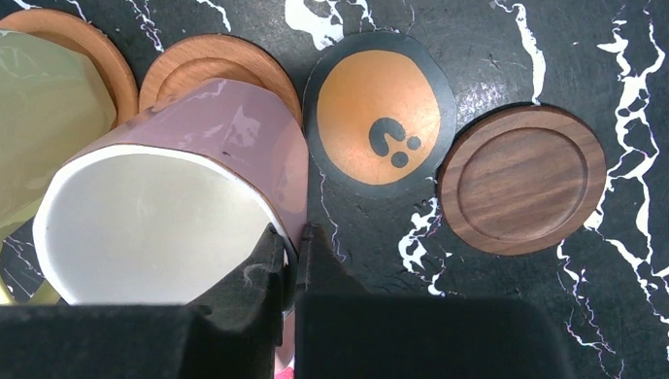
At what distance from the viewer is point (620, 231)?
10.00 inches

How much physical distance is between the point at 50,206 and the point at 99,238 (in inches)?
1.11

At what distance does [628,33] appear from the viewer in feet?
0.68

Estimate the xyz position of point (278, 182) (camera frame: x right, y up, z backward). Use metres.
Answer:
(-0.018, 0.002, -0.134)

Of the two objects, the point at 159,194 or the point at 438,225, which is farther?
the point at 438,225

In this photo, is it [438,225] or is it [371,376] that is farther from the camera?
[438,225]

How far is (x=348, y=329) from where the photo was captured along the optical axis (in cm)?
3.2

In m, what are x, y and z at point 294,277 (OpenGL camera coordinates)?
(-0.011, -0.025, -0.120)

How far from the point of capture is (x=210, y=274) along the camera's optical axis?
0.18 meters

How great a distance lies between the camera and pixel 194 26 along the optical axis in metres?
0.21

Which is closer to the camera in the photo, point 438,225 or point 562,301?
point 438,225

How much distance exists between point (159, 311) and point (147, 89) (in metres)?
0.22

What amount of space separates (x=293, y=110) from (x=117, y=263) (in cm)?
11.5

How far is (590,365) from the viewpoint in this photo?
30.0 cm

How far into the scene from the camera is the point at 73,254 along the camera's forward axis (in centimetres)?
13.5

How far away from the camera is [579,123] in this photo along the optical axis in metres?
0.22

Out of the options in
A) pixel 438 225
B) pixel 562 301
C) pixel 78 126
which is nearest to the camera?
pixel 78 126

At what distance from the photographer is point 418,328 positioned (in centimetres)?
3.3

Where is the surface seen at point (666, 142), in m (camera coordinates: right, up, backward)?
(0.177, 0.025, -0.230)

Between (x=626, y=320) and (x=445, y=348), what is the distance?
12.53 inches

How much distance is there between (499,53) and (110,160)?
0.18m

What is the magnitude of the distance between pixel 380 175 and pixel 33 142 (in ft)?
0.55

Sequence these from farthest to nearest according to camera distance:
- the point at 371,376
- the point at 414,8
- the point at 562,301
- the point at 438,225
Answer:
1. the point at 562,301
2. the point at 438,225
3. the point at 414,8
4. the point at 371,376
